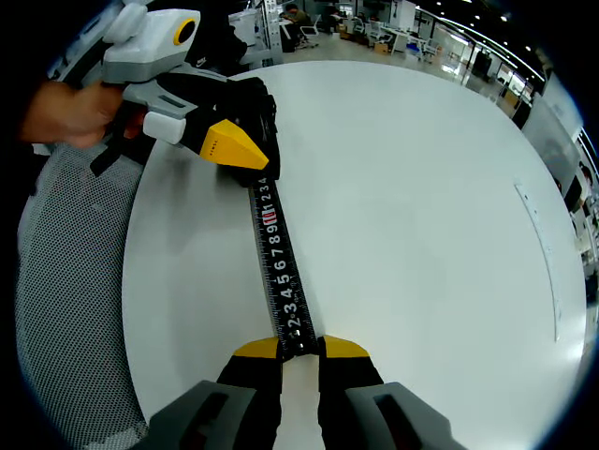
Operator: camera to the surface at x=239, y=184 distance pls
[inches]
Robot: 6.9 in
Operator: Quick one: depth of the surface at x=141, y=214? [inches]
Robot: 6.9 in
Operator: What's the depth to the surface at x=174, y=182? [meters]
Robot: 0.187 m
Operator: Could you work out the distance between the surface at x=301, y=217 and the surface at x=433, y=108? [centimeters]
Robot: 30.5 cm
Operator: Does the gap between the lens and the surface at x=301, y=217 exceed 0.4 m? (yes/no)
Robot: no
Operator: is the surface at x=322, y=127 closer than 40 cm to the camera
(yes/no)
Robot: yes
